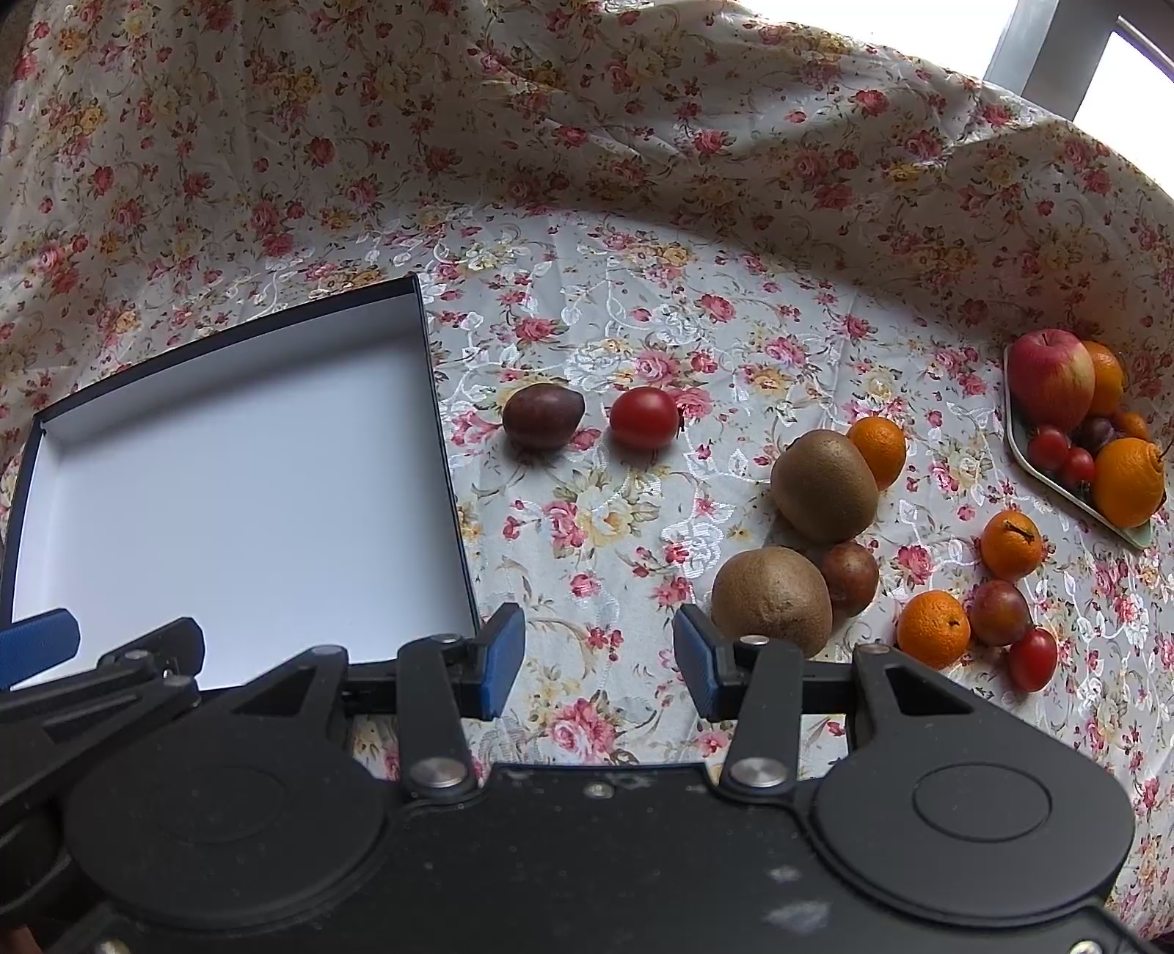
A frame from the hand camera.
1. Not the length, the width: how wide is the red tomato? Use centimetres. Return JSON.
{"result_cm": 3.7}
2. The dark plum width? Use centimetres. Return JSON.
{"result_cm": 4.1}
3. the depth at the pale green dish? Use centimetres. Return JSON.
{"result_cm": 29.1}
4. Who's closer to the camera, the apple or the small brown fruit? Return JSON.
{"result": "small brown fruit"}
